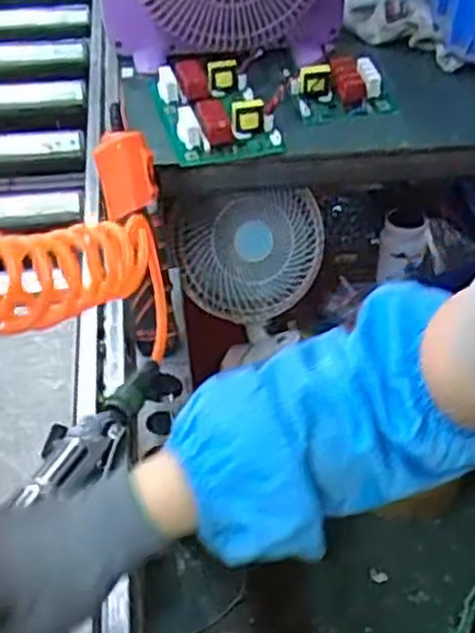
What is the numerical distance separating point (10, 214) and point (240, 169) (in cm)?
26.5

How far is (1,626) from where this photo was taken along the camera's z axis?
0.37m

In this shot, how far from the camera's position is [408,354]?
405 mm

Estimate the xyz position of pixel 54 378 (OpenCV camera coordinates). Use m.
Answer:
(-0.155, 0.056, 0.645)

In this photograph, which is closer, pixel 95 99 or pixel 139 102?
pixel 139 102

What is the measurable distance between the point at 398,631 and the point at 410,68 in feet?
2.89

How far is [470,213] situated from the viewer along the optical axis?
139.5 centimetres

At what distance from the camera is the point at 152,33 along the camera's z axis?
3.356 feet

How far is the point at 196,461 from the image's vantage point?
407 millimetres

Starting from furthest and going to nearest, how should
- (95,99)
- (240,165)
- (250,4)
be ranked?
1. (95,99)
2. (250,4)
3. (240,165)

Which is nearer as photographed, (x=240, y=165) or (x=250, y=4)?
(x=240, y=165)

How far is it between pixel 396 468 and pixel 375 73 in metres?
0.68

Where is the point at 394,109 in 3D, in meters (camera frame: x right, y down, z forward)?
(0.190, -0.242, 0.956)

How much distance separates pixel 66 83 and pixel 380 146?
1.495 feet

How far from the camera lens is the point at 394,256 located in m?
1.23

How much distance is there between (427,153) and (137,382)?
0.50m

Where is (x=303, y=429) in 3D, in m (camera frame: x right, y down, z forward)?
(0.036, 0.063, 0.406)

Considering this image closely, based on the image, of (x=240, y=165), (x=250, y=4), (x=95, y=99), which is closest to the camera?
(x=240, y=165)

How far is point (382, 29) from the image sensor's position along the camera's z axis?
3.637ft

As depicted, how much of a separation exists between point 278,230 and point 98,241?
46.9 centimetres

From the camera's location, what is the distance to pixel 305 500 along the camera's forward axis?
15.50 inches

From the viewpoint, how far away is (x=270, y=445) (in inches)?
15.52

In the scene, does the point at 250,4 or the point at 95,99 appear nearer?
the point at 250,4
